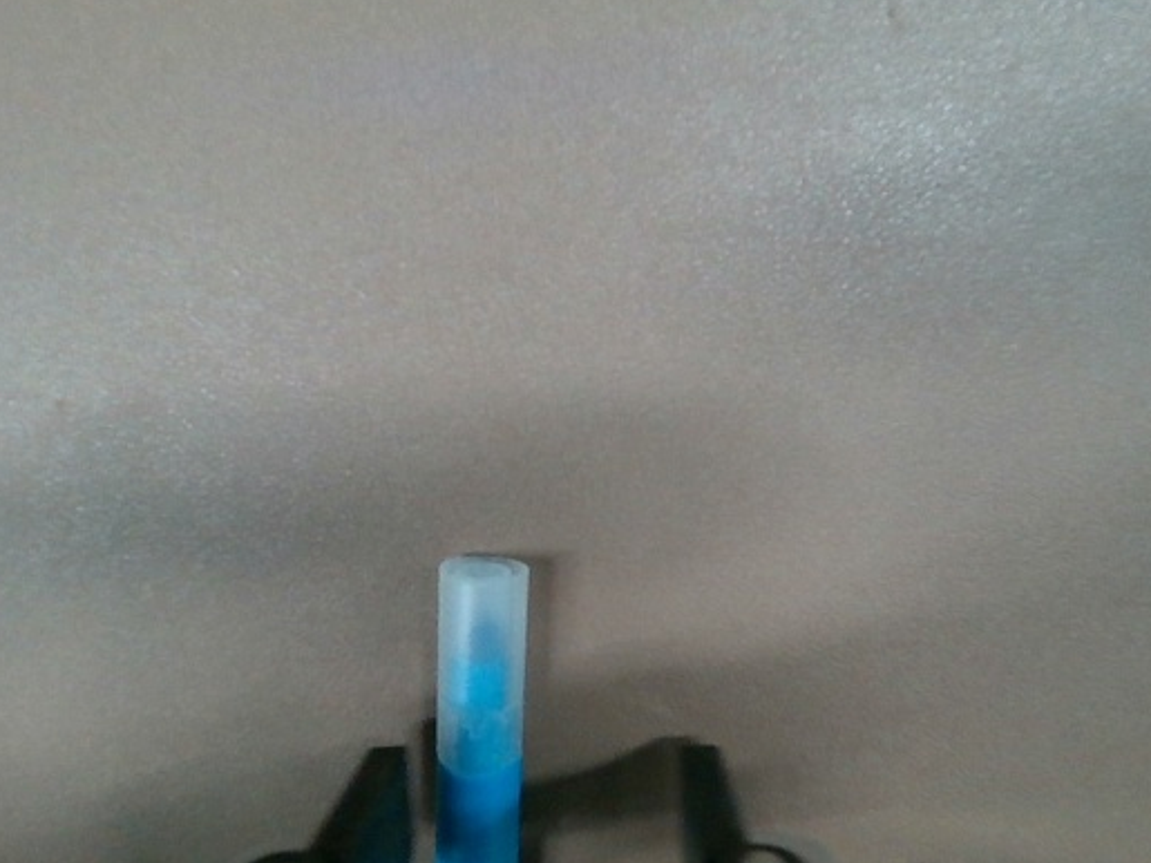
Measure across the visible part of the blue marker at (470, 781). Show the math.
True size ≈ 1.5 cm
Endpoints: (437, 781), (522, 782)
Size in pixels = √((522 - 437)² + (782 - 781)²) = 85 px
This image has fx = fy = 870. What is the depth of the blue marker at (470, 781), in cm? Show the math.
Distance = focal length · true size / size in pixels = 870 · 1.5 / 85 = 15.4 cm
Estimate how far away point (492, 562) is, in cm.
14.9
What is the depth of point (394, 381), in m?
0.148
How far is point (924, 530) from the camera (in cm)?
14.9
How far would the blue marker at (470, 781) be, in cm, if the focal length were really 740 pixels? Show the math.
Distance = focal length · true size / size in pixels = 740 · 1.5 / 85 = 13.1 cm
